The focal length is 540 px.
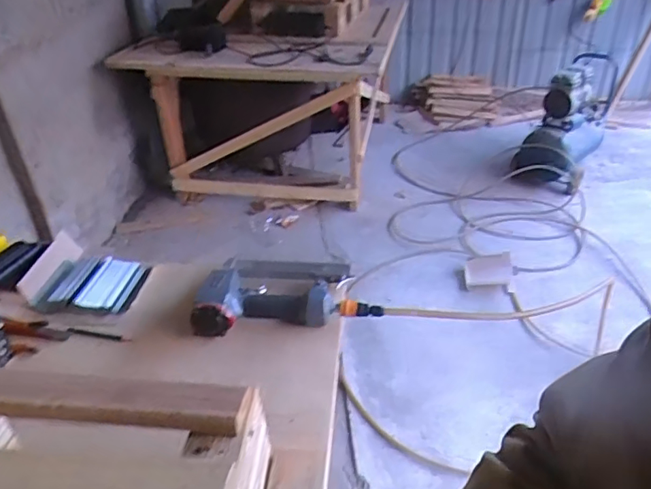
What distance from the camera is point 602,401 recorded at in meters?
0.311

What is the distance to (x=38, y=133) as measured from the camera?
1.605 metres

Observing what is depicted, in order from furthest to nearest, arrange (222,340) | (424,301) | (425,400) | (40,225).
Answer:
(424,301) > (40,225) > (425,400) > (222,340)

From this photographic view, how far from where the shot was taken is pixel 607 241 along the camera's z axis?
1.818 m

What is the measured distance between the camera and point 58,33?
5.118ft

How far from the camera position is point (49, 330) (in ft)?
2.609

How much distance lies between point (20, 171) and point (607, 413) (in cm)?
156.1

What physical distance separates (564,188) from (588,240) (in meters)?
0.294

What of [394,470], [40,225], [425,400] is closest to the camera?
[394,470]

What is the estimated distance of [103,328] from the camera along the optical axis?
800 mm

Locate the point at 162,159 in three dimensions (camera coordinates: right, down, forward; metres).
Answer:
(-0.602, -0.315, 2.045)

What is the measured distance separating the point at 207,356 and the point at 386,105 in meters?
1.811

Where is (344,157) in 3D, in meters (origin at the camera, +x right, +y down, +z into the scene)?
(0.083, -0.366, 2.263)

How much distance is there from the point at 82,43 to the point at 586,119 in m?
1.860

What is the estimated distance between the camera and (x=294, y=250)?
1945mm

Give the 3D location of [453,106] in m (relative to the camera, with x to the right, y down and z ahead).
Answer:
(0.567, -0.609, 2.339)

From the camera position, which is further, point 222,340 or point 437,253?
point 437,253

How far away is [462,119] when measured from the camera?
2363mm

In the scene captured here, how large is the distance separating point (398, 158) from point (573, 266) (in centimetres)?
78.3

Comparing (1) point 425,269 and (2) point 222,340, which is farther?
(1) point 425,269

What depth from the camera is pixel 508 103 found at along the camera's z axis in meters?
2.360

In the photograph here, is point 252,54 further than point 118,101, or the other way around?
point 118,101

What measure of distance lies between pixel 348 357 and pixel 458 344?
1.022 ft
